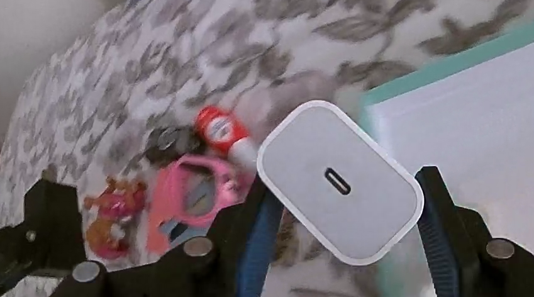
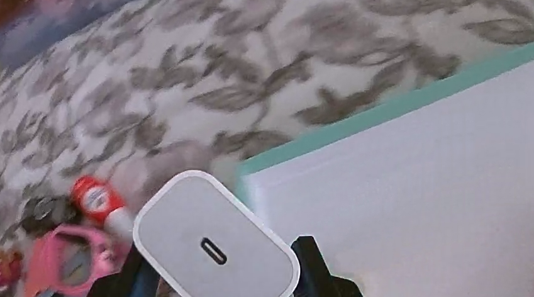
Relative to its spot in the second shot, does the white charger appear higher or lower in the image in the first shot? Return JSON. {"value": "higher"}
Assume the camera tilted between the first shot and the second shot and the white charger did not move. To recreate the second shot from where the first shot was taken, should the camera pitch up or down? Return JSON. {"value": "up"}
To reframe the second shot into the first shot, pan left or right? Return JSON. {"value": "left"}
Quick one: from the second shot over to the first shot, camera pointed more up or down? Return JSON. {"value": "down"}
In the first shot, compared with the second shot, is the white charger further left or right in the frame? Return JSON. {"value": "right"}
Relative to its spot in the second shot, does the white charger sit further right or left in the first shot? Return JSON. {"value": "right"}
